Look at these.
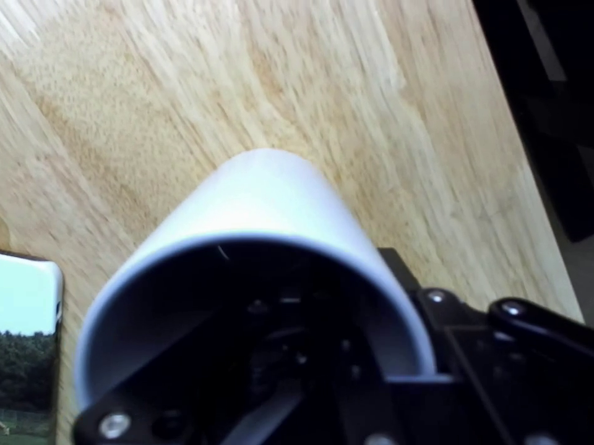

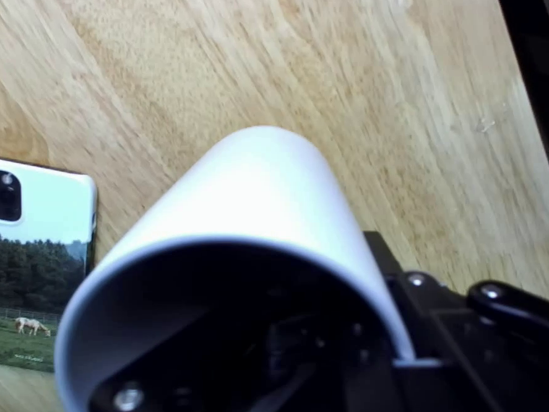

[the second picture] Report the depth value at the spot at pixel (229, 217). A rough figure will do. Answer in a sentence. The camera is 94 mm from the spot at pixel (229, 217).
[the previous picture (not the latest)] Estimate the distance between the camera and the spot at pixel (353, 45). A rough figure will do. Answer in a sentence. It's roughly 201 mm from the lens.
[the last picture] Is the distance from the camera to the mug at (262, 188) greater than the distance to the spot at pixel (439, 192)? nope
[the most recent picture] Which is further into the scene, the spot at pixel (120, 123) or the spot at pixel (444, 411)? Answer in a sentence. I think the spot at pixel (120, 123).
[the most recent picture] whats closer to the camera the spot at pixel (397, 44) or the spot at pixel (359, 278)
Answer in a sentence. Pretty sure it's the spot at pixel (359, 278).
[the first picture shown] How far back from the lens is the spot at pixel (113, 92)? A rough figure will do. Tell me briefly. Around 205 mm.
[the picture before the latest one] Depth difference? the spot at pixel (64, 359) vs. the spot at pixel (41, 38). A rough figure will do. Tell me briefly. 57 mm, approximately.
